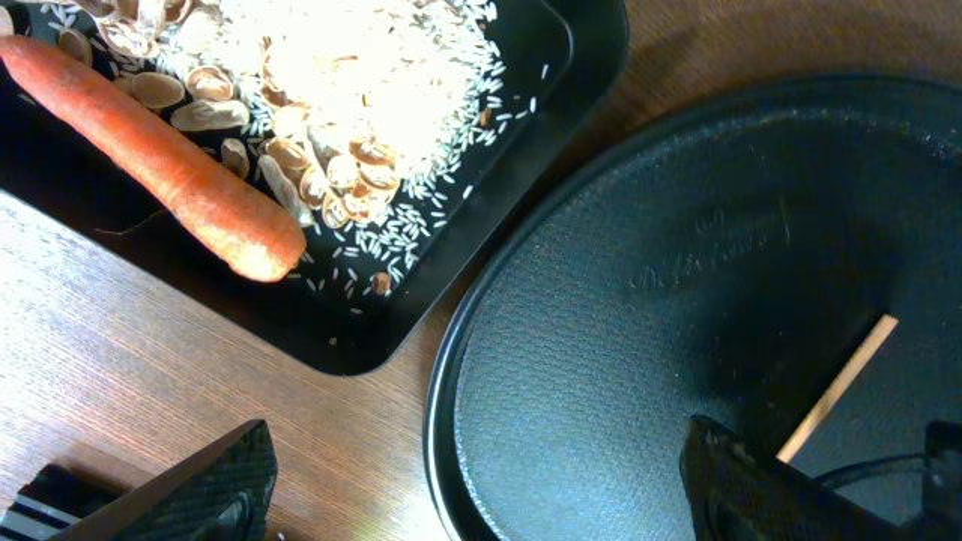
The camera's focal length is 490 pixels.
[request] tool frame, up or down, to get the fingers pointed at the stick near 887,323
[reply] Move down.
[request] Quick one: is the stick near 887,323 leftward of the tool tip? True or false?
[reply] false
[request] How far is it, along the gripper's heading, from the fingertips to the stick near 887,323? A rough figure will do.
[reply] The stick near 887,323: 15 cm.
